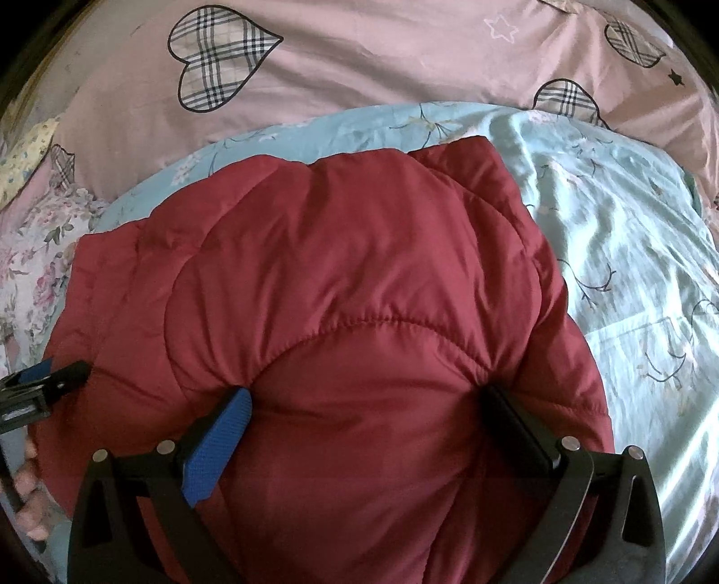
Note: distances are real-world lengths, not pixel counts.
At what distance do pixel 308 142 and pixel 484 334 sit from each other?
0.34 metres

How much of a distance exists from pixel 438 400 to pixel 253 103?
454 millimetres

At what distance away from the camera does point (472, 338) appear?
10.2cm

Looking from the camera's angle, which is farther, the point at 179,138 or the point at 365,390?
the point at 179,138

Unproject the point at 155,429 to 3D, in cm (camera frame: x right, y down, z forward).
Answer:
(-9.9, 5.9, 9.4)

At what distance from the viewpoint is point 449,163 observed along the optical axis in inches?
5.51

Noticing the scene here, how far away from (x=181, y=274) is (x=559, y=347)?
0.593 ft

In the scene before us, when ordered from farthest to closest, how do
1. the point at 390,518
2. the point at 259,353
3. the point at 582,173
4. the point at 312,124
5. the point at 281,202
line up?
the point at 312,124, the point at 582,173, the point at 281,202, the point at 259,353, the point at 390,518

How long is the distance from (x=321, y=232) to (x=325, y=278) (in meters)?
0.02

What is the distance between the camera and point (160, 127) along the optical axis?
309mm

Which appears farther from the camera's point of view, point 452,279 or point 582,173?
point 582,173

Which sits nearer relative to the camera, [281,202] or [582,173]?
[281,202]

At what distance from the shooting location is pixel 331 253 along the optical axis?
0.366 feet

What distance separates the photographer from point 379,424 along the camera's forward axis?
9.0cm

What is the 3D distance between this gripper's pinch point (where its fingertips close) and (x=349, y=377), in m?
0.04

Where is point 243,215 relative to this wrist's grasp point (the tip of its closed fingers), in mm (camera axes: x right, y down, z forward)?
(-64, -84, 0)

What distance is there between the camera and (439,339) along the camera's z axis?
101 millimetres

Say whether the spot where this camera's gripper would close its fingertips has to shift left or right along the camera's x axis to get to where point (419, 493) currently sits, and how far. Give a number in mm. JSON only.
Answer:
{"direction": "right", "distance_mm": 19}

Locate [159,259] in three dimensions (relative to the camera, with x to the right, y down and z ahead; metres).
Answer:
(-0.114, -0.026, 0.123)

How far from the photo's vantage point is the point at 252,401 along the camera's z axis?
104 millimetres

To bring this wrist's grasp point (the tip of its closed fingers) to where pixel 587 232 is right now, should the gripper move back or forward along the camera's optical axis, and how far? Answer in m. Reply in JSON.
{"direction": "forward", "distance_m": 0.053}

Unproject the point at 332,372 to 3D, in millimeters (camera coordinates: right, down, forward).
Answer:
(-11, 24, 97)

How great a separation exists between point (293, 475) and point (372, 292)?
0.246 ft

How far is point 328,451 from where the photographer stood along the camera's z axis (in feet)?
0.29

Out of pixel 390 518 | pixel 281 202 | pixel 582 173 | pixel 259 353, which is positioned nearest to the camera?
pixel 390 518

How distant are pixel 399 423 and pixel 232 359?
0.07 m

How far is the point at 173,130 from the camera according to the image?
0.32 metres
